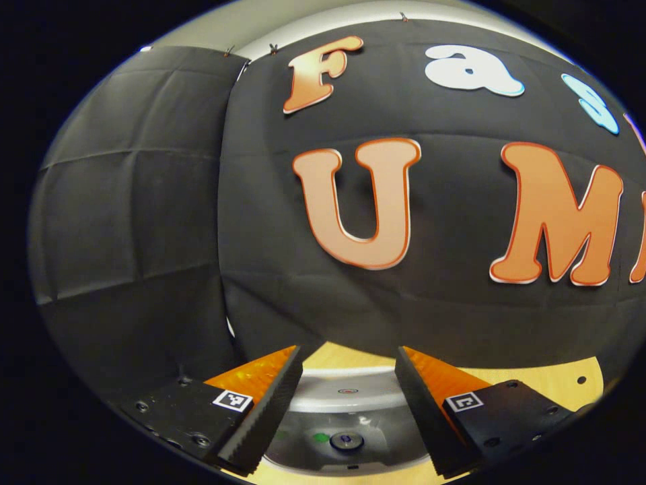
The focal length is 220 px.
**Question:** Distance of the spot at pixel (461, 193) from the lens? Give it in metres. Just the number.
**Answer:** 0.356

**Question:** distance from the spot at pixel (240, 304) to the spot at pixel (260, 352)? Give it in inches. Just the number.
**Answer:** 10.4

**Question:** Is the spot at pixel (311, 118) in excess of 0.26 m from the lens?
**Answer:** yes

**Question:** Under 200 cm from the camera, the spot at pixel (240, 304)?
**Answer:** yes

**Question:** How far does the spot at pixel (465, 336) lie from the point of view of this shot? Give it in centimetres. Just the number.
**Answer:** 41.4

